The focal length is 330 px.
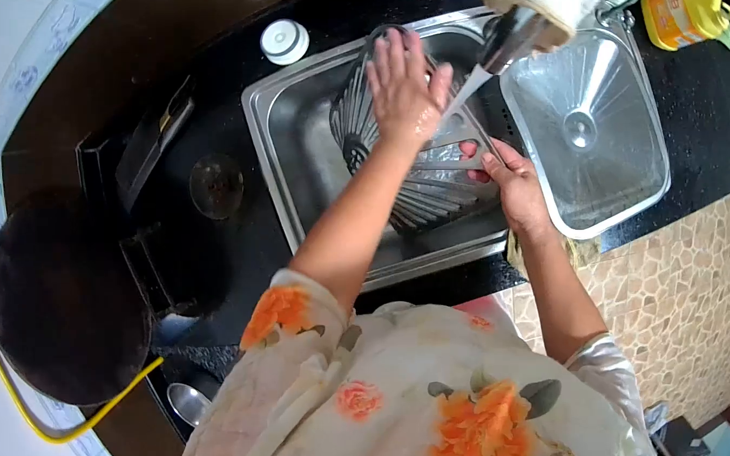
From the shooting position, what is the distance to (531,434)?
18.5 centimetres

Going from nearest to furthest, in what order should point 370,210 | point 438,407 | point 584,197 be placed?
point 438,407
point 370,210
point 584,197

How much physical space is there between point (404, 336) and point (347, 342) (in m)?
0.054

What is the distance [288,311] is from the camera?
0.291m

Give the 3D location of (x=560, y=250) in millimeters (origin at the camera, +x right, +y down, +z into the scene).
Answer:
(232, 27, 345)

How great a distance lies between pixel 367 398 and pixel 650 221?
627mm

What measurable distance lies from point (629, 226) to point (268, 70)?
2.378 feet

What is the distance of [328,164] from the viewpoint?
2.325 feet

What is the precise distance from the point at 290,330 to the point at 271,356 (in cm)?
3.4

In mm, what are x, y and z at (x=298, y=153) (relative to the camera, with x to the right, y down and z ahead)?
(-141, -156, 680)

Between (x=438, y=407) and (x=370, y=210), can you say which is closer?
(x=438, y=407)

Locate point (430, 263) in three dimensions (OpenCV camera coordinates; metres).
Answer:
(0.111, 0.060, 0.559)

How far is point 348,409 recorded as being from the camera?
0.663 feet

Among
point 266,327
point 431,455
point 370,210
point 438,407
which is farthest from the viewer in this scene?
point 370,210

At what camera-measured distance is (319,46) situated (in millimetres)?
499

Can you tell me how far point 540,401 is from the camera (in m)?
0.206

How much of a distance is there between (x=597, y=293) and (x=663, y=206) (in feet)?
2.967

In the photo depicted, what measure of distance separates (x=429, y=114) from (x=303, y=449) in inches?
14.59

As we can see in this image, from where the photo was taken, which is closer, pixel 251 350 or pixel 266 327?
pixel 251 350

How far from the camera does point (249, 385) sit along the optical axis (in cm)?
21.8

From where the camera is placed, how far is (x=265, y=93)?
529 millimetres

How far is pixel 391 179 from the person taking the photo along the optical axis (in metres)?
0.386
